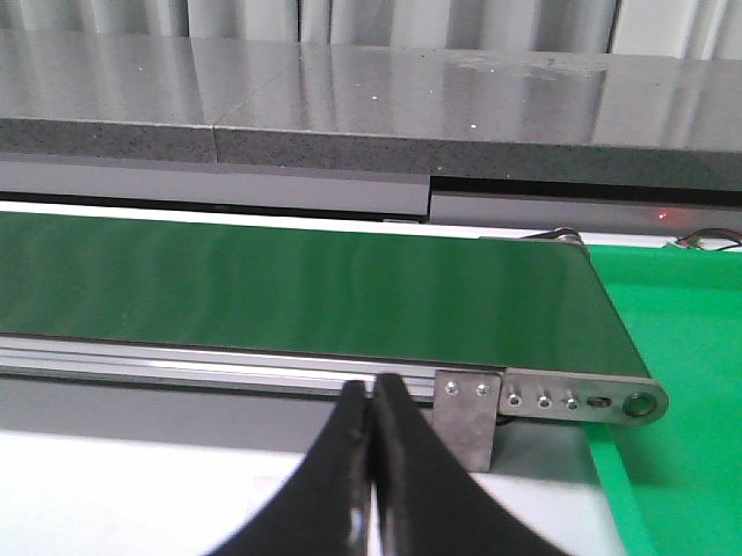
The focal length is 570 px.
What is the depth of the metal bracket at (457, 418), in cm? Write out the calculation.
True size ≈ 3.3 cm
Opposite edges: (432, 416), (496, 423)
Apparent size = √((496 − 432)² + (423 − 416)²) = 64 px
Distance from the camera = focal length × true size ÷ apparent size = 570 × 3.3 ÷ 64 = 29.4 cm
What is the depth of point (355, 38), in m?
0.98
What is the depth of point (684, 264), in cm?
47.0
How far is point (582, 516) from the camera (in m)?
0.29
